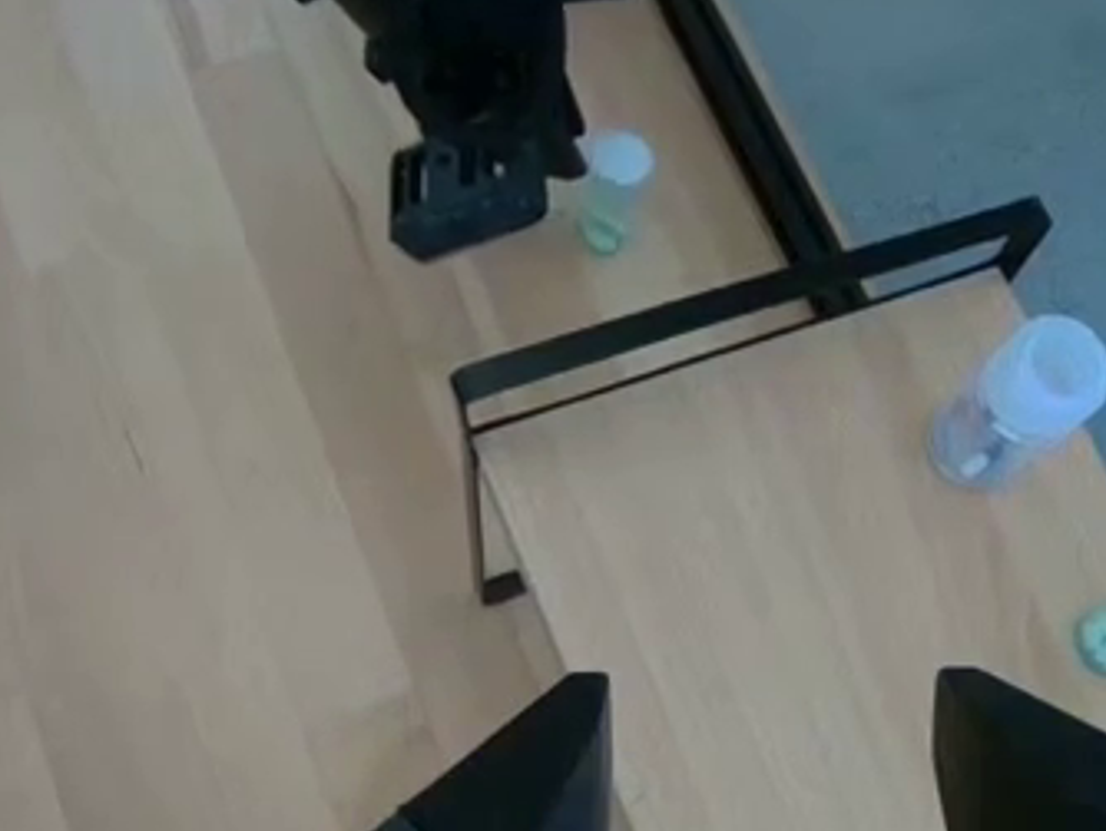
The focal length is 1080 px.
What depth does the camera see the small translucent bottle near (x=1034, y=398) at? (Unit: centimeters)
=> 30.1 cm
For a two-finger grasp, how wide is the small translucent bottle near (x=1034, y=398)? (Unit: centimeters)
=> 2.9 cm
